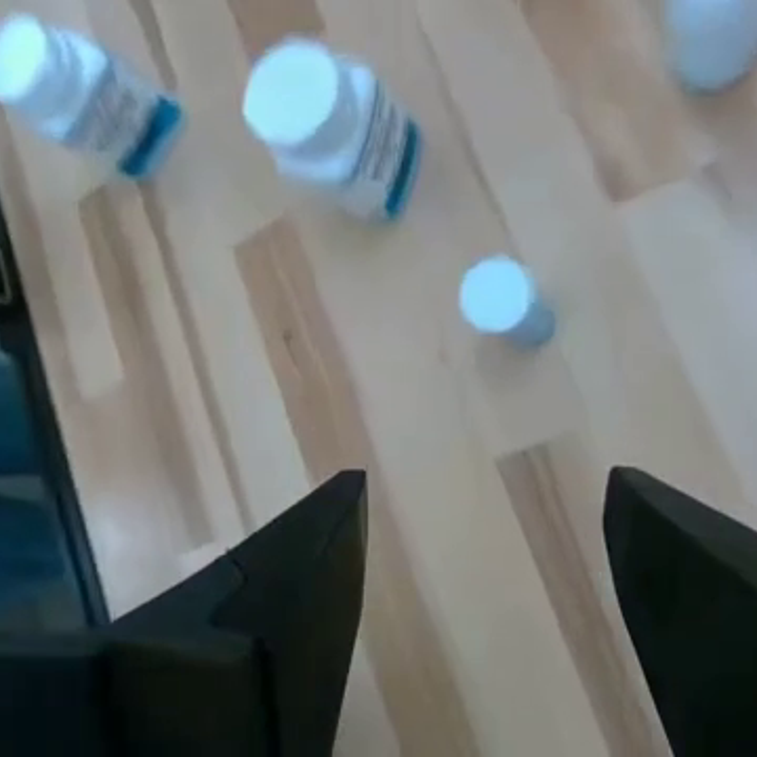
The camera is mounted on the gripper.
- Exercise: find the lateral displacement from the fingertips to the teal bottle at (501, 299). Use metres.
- right 0.015 metres
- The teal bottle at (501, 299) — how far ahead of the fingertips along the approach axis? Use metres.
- 0.138 metres
